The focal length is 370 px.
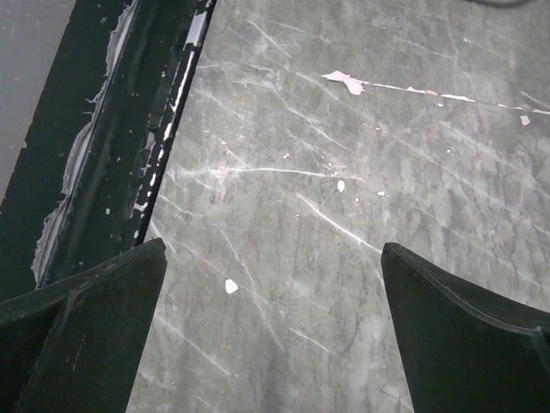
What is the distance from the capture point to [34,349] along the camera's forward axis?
0.251 ft

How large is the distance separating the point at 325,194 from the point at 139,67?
18.5 cm

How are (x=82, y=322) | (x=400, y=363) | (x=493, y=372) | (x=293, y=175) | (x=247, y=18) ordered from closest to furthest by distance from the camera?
(x=493, y=372) → (x=82, y=322) → (x=400, y=363) → (x=293, y=175) → (x=247, y=18)

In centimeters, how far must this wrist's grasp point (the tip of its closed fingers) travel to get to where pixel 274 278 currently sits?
11.8

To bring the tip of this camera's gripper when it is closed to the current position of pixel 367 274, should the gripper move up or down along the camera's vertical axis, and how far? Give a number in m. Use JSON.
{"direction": "down", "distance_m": 0.029}

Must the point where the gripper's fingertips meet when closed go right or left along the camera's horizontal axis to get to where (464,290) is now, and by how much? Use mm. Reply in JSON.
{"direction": "right", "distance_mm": 49}

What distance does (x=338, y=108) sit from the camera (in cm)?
28.3

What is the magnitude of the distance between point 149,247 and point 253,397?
0.160m

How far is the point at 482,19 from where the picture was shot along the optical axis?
28.4 centimetres

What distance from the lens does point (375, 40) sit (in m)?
0.290

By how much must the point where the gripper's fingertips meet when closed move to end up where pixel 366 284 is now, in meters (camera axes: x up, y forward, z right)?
(-0.035, 0.105, 0.065)

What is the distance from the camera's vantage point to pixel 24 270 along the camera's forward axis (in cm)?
28.0

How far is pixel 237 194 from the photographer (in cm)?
27.8

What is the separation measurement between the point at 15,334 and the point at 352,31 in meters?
0.298

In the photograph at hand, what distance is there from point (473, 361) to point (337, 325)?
0.184 meters

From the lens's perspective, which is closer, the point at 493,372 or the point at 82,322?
the point at 493,372

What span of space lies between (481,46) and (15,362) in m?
0.331

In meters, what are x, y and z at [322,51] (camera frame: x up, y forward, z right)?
(0.123, 0.294, 0.038)

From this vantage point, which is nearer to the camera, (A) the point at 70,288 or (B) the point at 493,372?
(B) the point at 493,372

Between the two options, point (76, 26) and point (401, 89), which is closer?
point (401, 89)

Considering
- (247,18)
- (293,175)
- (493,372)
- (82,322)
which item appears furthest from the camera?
(247,18)

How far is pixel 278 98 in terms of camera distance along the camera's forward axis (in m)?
0.290

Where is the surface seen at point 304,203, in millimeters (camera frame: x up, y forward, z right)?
(2, 271, 22)

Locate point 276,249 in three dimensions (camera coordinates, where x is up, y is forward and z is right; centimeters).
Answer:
(-3.0, 26.7, 0.1)

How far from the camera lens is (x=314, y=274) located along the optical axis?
260 millimetres

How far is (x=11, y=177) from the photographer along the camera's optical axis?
298mm

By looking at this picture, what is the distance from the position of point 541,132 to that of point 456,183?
73 mm
